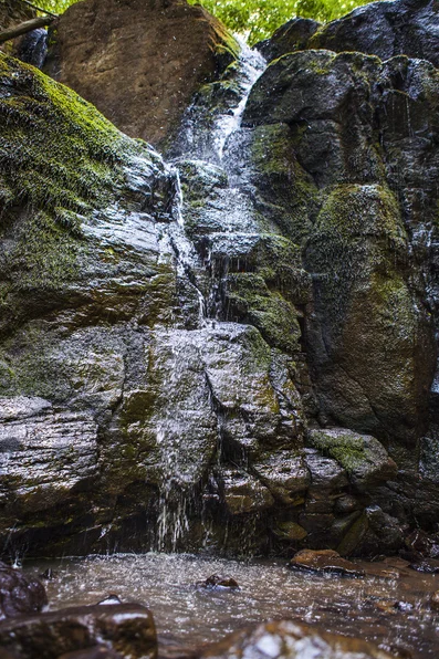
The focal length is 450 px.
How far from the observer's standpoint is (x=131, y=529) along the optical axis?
4754 millimetres

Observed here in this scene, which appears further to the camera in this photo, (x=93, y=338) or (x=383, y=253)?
(x=383, y=253)

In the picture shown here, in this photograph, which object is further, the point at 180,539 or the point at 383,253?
the point at 383,253

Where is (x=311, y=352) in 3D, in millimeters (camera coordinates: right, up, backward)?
(1466, -362, -7169)

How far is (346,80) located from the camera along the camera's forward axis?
819 centimetres

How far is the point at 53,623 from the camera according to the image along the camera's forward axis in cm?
221

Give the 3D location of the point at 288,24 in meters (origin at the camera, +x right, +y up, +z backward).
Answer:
(1.71, 7.61, -11.23)

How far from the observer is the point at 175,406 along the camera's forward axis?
5.19 meters

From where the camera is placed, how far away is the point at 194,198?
772cm

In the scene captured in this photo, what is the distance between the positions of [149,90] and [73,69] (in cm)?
232

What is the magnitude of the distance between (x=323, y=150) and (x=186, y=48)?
17.7 feet

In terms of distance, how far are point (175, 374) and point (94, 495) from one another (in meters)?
1.61

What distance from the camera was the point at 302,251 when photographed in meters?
7.71

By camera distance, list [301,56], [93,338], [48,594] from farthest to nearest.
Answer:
[301,56] → [93,338] → [48,594]

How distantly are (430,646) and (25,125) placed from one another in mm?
6887

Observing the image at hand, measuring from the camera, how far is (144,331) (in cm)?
560

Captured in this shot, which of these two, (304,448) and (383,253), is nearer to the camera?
(304,448)

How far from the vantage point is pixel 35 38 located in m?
12.4

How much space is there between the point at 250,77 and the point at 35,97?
6.50 meters

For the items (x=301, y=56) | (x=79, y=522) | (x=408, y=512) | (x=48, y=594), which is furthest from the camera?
(x=301, y=56)

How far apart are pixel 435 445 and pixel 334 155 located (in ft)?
16.9

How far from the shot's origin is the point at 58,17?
10.7 metres

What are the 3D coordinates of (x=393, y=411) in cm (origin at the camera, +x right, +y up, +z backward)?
(261, -124, -674)
